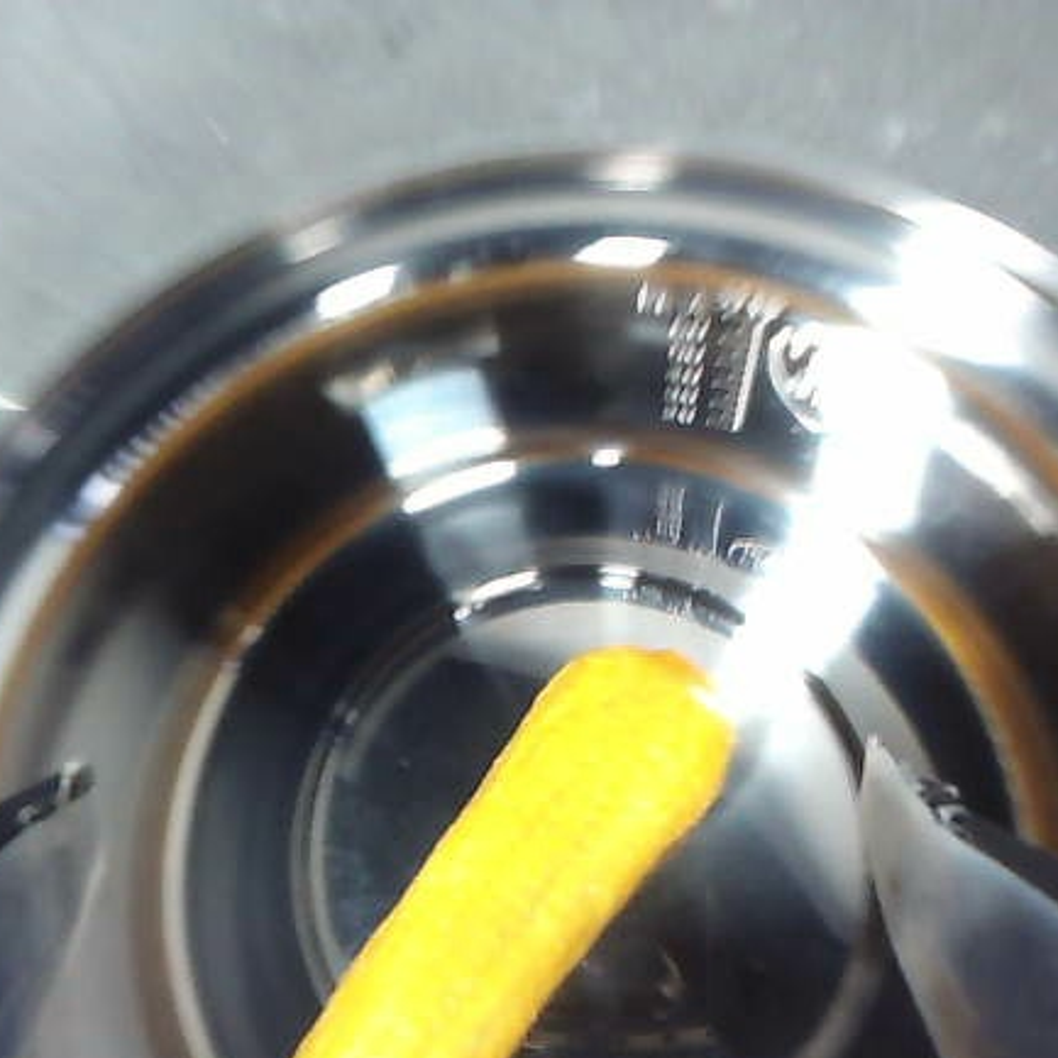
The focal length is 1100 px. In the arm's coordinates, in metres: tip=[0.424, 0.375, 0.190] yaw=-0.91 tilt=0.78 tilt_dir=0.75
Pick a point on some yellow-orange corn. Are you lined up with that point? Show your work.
Yellow-orange corn: at (519, 917)
Spot straight below the gripper: (522, 889)
Offset right in the picture: about 0.000 m
Offset up in the picture: about -0.005 m
Picture right, in the arm's axes = (cos(yaw), sin(yaw)) = (cos(-0.91), sin(-0.91)) = (0.614, -0.790)
Picture up, in the arm's axes = (-sin(yaw), cos(yaw)) = (0.790, 0.614)
Move = offset right * picture right + offset up * picture up = 0.000 * (0.614, -0.790) + (-0.005) * (0.790, 0.614) = (-0.004, -0.003) m
Goal = tip + move = (0.424, 0.375) + (-0.004, -0.003) = (0.420, 0.372) m
Length of the move = sqrt((-0.004)^2 + (-0.003)^2) = 0.005 m
Lined up (within 0.02 m)? 0.005 < 0.02, so yes
